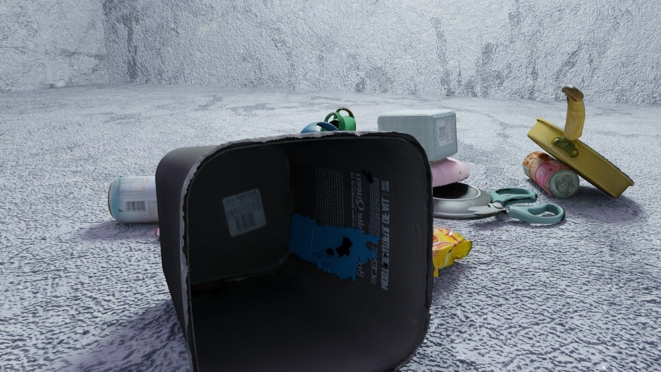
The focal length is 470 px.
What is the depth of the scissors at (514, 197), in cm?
73.3
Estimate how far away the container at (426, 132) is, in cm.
82.7
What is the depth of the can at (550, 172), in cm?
90.3
